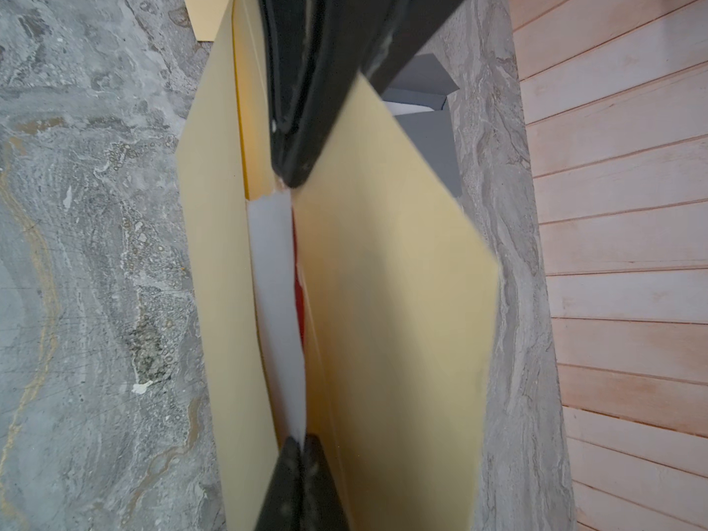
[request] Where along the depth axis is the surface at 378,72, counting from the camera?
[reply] 2.9 inches
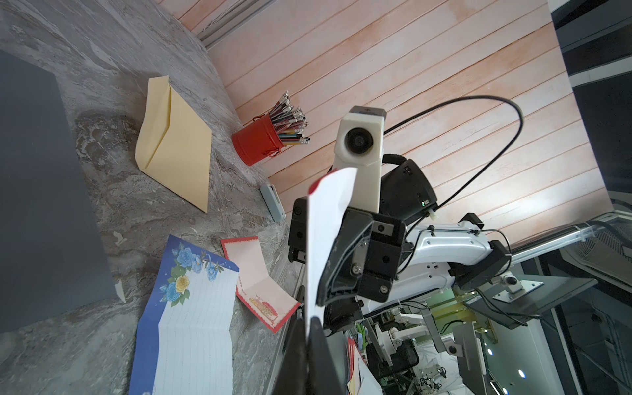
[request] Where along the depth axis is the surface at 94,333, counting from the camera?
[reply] 6.8 inches
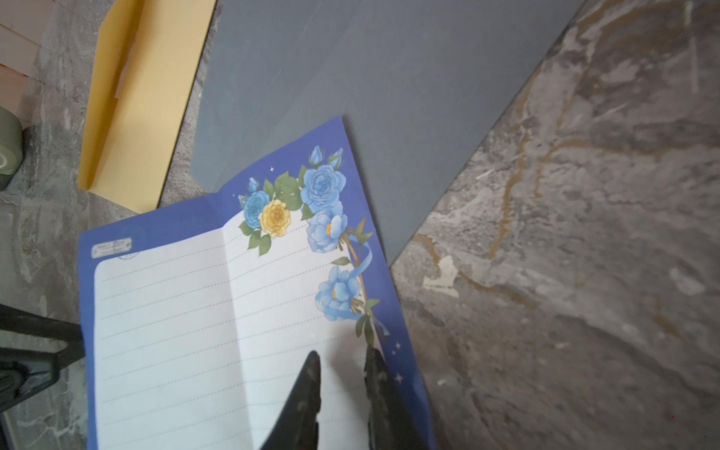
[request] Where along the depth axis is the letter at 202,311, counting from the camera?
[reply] 5.1 inches
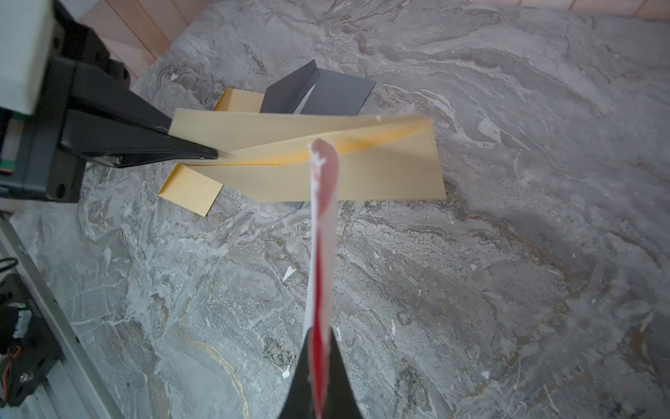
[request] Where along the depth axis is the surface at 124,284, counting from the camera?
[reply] 13.0 inches
